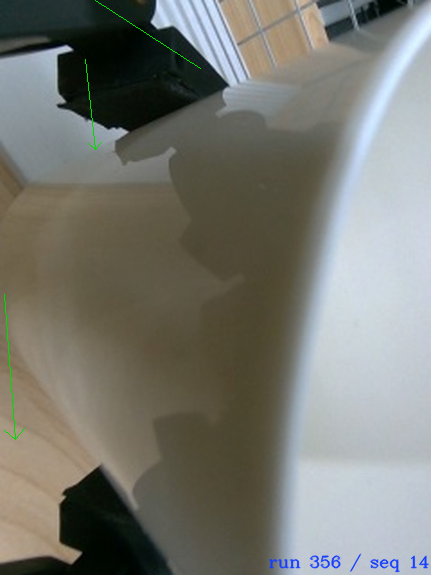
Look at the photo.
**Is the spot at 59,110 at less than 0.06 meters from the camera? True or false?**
False

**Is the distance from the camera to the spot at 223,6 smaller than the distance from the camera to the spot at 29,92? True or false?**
False

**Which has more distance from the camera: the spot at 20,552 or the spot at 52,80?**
spot at 20,552

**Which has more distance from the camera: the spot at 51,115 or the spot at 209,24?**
spot at 209,24

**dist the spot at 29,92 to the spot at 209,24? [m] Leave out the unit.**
0.114

